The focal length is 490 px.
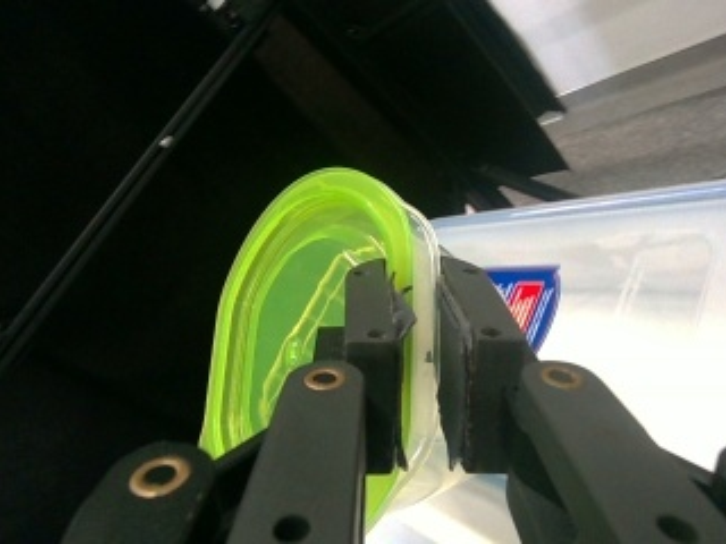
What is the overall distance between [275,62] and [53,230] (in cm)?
66.5

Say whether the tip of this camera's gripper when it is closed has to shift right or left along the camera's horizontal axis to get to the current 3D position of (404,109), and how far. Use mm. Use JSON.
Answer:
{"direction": "right", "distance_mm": 112}

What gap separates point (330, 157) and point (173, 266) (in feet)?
1.765

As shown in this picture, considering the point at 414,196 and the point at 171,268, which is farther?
the point at 414,196

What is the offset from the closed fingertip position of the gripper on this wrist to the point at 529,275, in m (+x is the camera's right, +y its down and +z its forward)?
(0.058, -0.005, 0.087)

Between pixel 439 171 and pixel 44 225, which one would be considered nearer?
pixel 44 225

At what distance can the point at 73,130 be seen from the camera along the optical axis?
1.042 meters

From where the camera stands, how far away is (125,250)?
112.5cm

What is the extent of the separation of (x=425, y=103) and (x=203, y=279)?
83.2cm

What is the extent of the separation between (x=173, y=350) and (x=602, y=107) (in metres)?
1.620

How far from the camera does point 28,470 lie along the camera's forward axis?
101.0 cm

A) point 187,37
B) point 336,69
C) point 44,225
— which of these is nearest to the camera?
point 44,225

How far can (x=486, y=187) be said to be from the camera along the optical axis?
1609mm

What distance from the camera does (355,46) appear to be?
133.0cm

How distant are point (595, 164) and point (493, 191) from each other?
1.148 ft

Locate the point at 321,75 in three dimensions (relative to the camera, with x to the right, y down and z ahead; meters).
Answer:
(-0.114, -0.537, 1.349)

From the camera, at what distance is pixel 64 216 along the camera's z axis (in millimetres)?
1029

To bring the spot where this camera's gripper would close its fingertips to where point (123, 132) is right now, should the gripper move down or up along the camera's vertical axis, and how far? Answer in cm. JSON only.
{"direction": "up", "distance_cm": 31.7}

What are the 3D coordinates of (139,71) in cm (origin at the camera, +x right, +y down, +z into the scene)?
(-50.6, -45.5, 111.7)

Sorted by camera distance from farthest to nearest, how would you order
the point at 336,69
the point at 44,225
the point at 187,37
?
1. the point at 336,69
2. the point at 187,37
3. the point at 44,225

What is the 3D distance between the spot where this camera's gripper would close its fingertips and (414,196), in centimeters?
146.9

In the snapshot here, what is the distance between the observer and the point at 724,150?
4.255 ft

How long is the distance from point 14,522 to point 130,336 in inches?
16.41

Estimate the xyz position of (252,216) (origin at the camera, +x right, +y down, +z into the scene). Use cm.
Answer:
(-28.9, -14.6, 130.2)

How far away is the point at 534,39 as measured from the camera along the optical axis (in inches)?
67.05

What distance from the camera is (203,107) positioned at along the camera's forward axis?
1.171 meters
